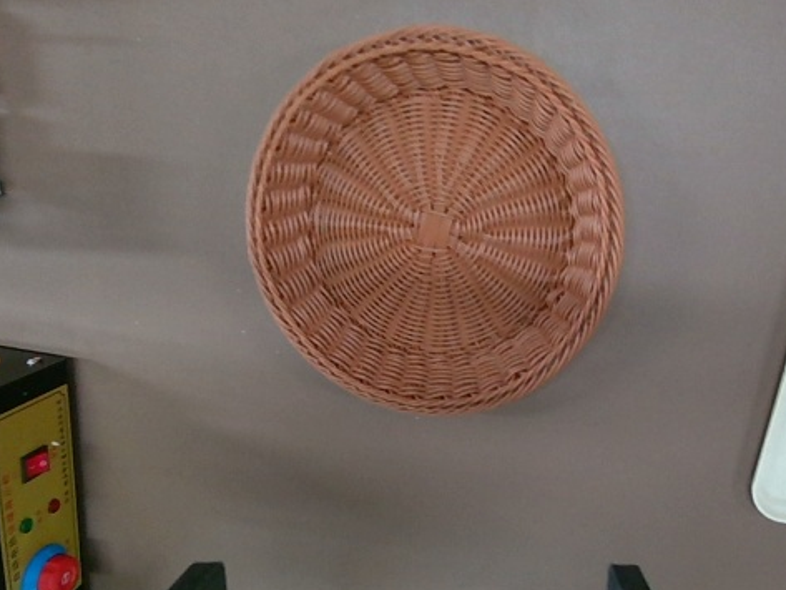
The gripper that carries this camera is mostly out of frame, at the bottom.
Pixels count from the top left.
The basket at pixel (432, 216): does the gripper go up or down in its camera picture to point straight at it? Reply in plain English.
Up, in its own frame.
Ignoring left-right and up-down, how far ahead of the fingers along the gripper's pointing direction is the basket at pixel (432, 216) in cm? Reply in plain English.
Roughly 39.1 cm ahead of the tips.
